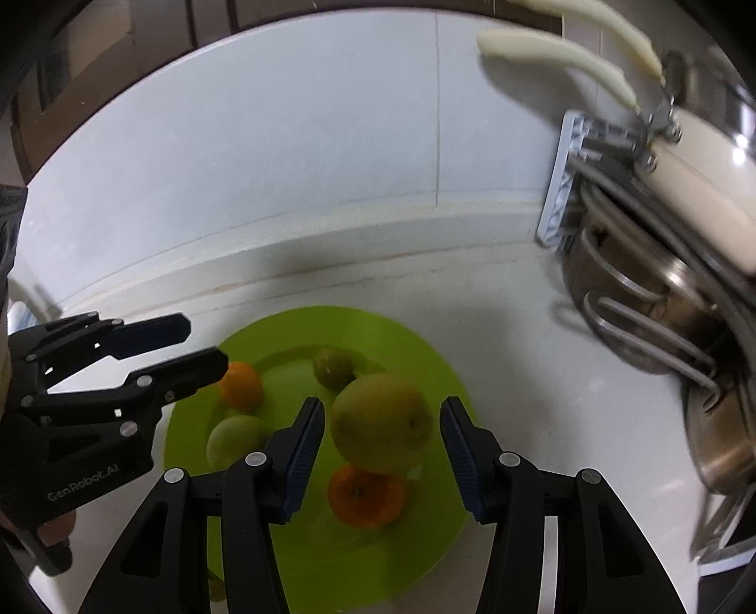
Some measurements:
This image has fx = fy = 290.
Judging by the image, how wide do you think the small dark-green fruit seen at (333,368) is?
2.8 cm
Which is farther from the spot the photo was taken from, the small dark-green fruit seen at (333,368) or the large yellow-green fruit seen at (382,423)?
the small dark-green fruit
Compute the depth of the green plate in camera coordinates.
19.6 cm
